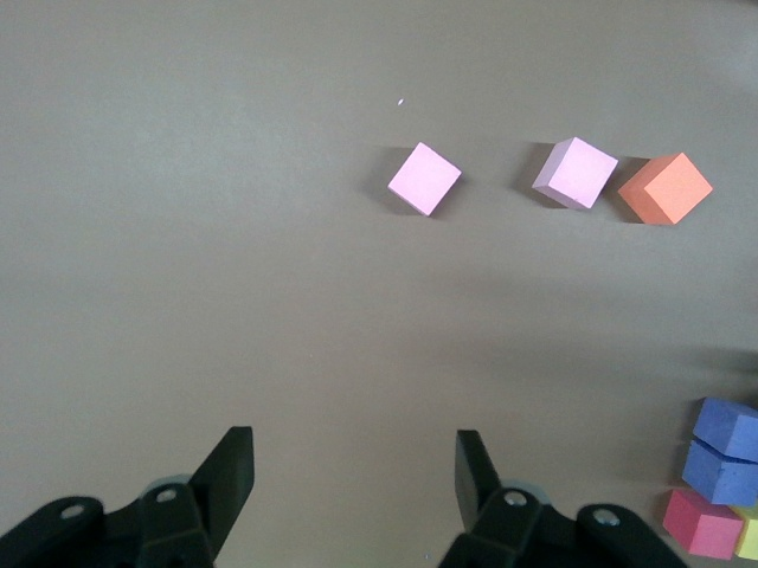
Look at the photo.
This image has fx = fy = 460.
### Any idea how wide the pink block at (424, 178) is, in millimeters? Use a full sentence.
A grasp on the pink block at (424, 178) requires a jaw opening of about 59 mm.

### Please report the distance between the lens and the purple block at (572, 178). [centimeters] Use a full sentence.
Looking through the camera, the purple block at (572, 178) is about 53.6 cm away.

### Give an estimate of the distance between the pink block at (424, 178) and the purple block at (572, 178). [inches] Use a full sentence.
The distance separating the pink block at (424, 178) and the purple block at (572, 178) is roughly 6.9 in.

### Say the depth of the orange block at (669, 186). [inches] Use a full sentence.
Measured from the camera, the orange block at (669, 186) is 21.2 in away.

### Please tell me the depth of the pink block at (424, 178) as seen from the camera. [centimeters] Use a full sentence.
The z-distance from the camera to the pink block at (424, 178) is 53.3 cm.

